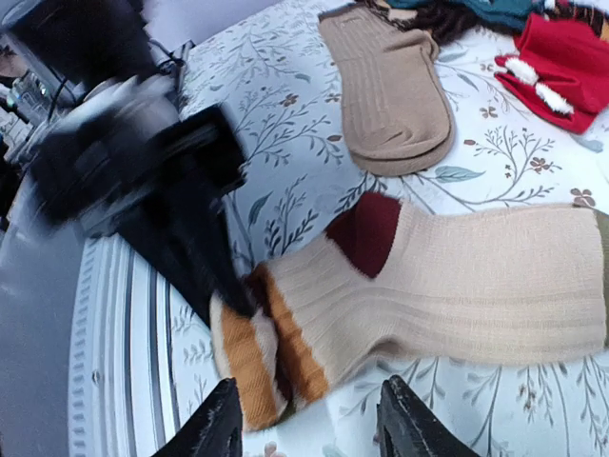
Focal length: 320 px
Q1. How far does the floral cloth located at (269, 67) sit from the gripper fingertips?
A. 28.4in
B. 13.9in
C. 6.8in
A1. B

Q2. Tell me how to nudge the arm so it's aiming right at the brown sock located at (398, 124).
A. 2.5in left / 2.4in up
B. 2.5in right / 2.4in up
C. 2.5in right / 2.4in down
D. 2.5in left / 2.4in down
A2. B

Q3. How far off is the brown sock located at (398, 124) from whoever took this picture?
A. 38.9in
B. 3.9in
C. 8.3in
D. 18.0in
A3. C

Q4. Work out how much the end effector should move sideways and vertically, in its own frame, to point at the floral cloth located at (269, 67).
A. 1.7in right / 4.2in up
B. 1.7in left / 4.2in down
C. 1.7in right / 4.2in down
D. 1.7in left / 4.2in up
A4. D

